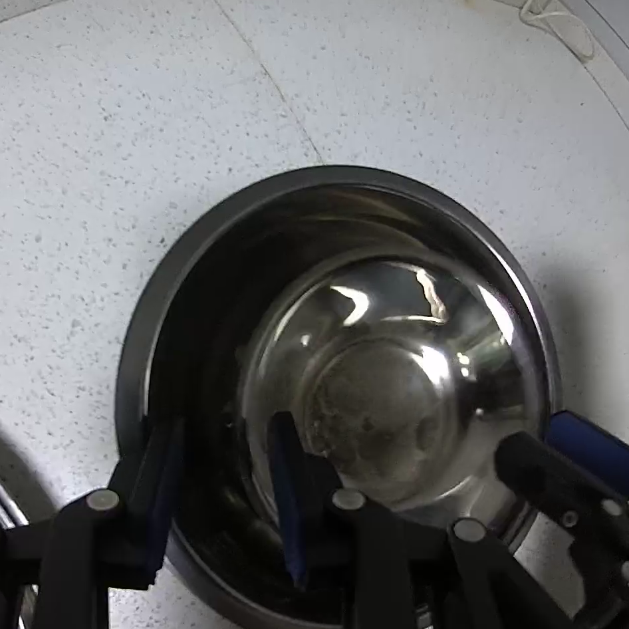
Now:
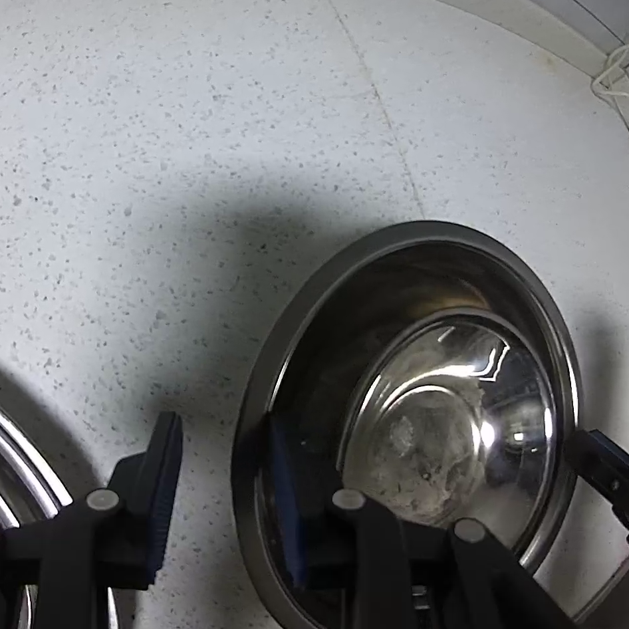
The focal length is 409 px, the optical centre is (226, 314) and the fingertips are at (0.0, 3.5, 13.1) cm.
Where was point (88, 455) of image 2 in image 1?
[31, 462]
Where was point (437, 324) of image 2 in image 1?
[343, 270]
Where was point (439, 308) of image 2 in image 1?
[341, 254]
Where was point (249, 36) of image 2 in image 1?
[135, 54]
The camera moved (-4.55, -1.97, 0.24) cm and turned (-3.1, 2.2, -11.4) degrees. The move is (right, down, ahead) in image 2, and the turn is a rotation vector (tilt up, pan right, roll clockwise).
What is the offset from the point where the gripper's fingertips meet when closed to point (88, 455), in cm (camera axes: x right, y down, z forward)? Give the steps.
Match in image 1: (31, 462)
Lens distortion: too large to triangulate
Depth ≈ 15.5 cm
Right of the camera ≈ -5.7 cm
Down from the camera ≈ 5.8 cm
Offset = (right, down, depth) - fingertips = (-5.7, 5.8, 15.5) - (0.0, 3.5, 13.1) = (-5.7, 2.3, 2.4) cm
Is that point where the fingertips would close? no
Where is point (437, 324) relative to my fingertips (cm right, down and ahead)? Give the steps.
Match in image 1: (343, 270)
Lens distortion: too large to triangulate
Depth ≈ 14.6 cm
Right of the camera ≈ 8.3 cm
Down from the camera ≈ 0.4 cm
Offset = (right, down, depth) - fingertips = (8.3, 0.4, 14.6) - (0.0, 3.5, 13.1) = (8.3, -3.1, 1.5) cm
Is that point where the fingertips would close? no
